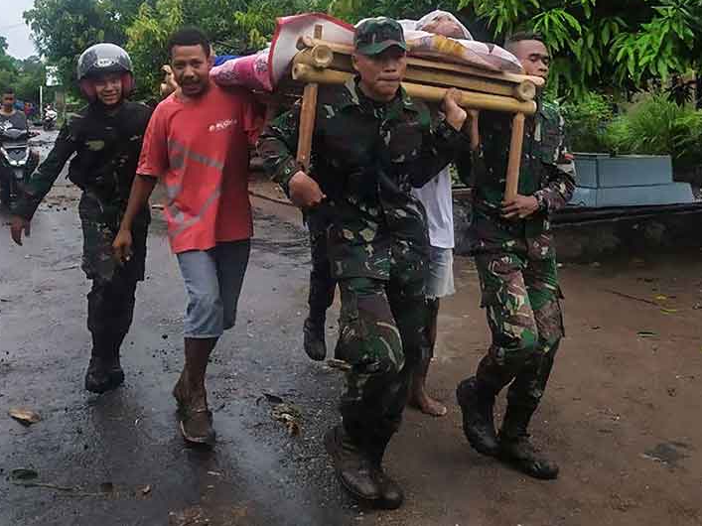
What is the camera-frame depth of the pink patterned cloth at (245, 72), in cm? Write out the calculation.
Edge pixels: (209, 74), (271, 74)
Actual size parallel to the image plane ≈ 27.2 cm
Size in the image = 271 - 209 = 62 px
Focal length ≈ 810 px
Distance = focal length · actual size / size in the image = 810 · 27.2 / 62 = 355.4 cm
